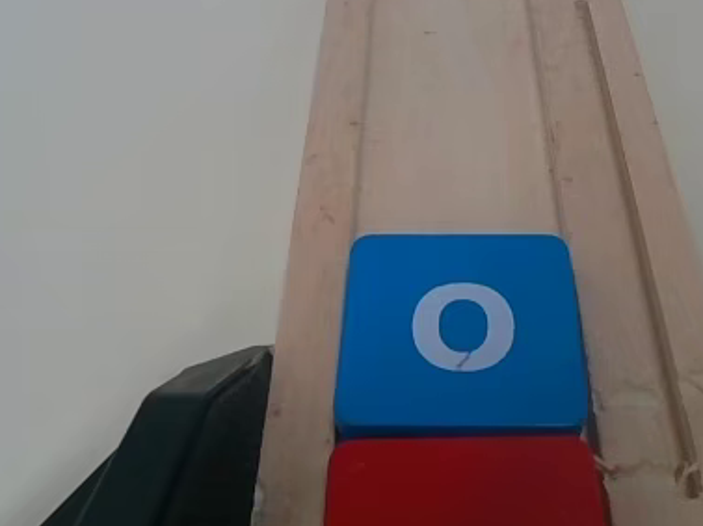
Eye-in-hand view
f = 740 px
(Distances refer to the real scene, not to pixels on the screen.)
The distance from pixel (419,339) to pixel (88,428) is 0.052 metres.
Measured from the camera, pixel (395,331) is 0.095 metres away.
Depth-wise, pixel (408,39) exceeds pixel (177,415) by 0.066 metres.
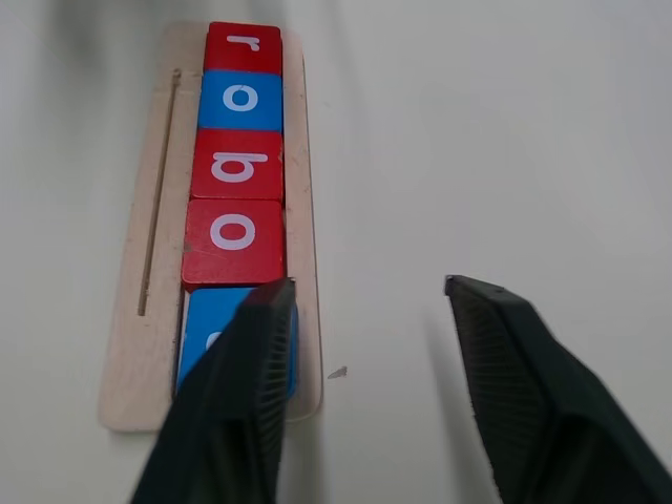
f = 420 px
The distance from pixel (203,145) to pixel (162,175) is 0.019 metres.
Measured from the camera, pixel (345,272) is 0.148 metres away.
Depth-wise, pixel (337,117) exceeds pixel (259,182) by 0.031 metres.
